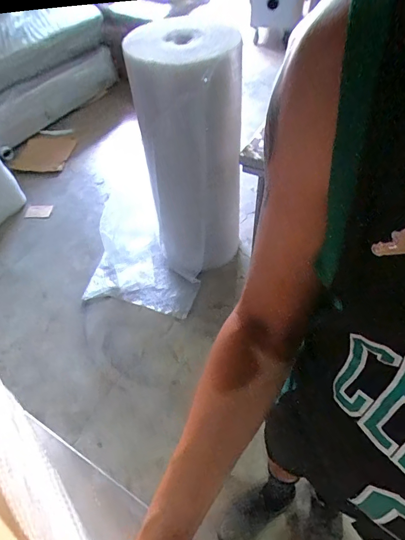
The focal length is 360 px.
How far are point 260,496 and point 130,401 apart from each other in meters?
0.654

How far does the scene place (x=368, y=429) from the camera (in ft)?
1.041

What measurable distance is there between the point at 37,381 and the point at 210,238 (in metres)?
1.025

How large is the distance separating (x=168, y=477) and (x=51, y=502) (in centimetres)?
22.7

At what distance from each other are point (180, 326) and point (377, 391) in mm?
1404

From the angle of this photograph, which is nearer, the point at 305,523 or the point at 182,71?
the point at 182,71

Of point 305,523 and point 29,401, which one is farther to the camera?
point 29,401

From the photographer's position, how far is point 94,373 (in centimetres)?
157.5

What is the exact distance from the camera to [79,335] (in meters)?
1.680

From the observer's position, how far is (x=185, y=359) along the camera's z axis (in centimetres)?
159.3

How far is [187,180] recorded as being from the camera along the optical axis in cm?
133.4

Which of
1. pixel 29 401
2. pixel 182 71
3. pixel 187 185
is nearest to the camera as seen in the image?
pixel 182 71

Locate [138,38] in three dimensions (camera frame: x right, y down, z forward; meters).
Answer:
(-0.186, -0.676, 1.048)

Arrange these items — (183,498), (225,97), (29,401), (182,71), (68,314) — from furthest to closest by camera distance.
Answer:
(68,314) > (29,401) > (225,97) > (182,71) > (183,498)

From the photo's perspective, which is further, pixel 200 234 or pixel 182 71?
pixel 200 234

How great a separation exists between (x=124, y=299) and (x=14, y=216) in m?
1.014

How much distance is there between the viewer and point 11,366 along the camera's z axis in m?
1.682

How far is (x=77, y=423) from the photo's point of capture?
4.914 feet

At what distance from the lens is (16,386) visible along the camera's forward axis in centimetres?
163.5

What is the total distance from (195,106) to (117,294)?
1064 mm

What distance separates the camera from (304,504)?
1.265 m

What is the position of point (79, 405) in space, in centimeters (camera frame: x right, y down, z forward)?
(-53.0, 58.4, 154.5)

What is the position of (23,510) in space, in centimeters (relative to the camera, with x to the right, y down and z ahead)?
(-24.2, 32.5, 48.7)
